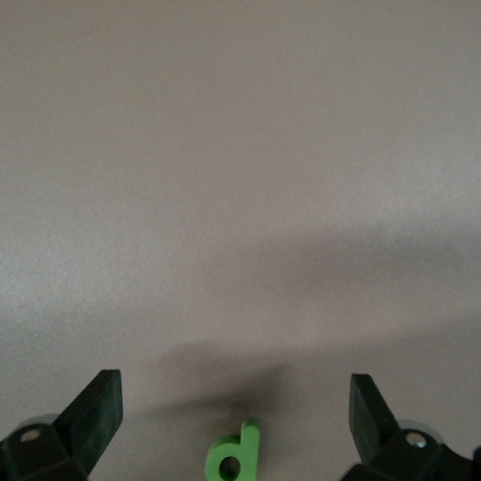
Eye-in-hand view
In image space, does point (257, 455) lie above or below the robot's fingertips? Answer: below
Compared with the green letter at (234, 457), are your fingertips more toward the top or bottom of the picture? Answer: top
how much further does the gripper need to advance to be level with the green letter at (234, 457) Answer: about 2.3 cm
